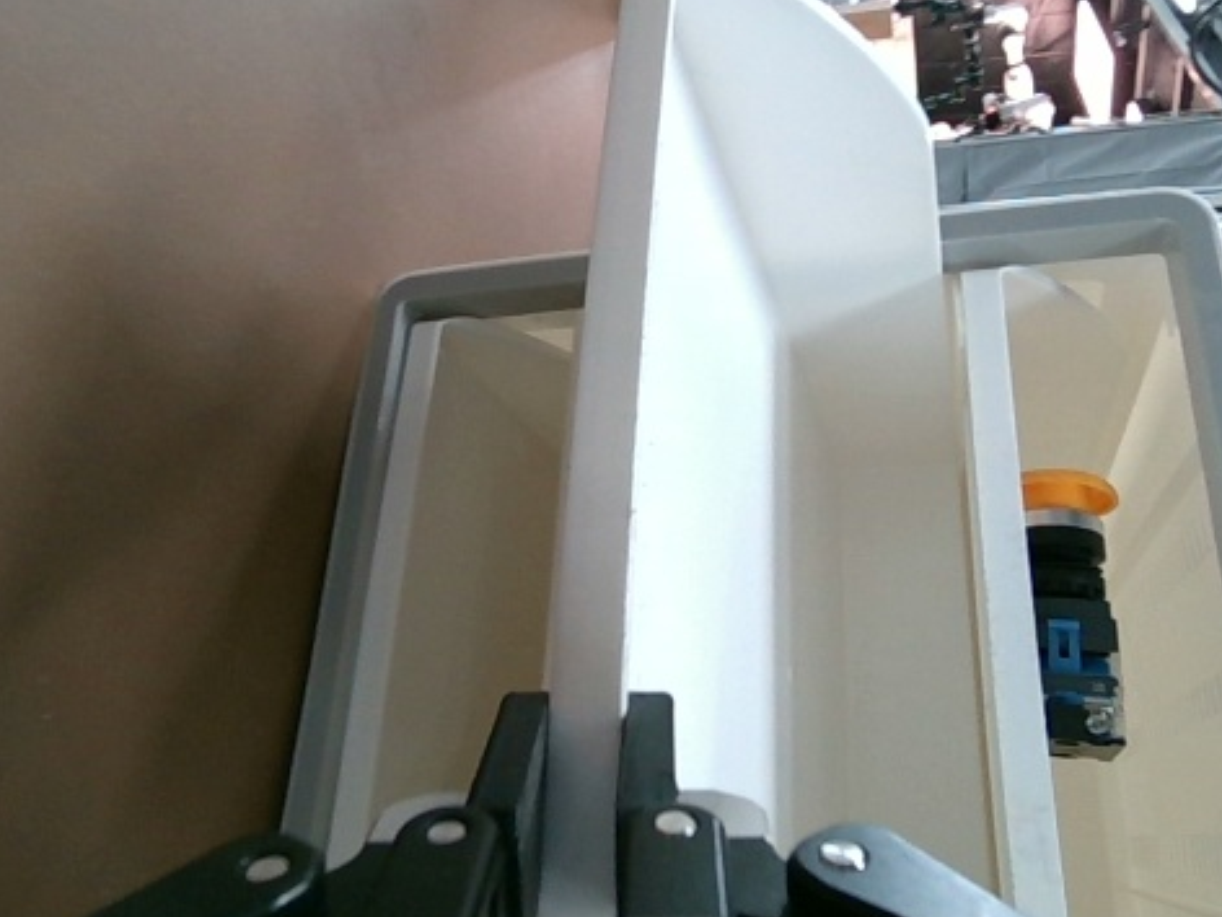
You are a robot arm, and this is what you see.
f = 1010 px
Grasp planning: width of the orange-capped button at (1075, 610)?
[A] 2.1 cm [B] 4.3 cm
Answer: A
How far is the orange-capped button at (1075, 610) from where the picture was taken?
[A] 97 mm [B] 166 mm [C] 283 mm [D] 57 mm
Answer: C
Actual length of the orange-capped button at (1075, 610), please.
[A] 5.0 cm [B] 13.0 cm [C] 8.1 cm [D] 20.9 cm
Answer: C
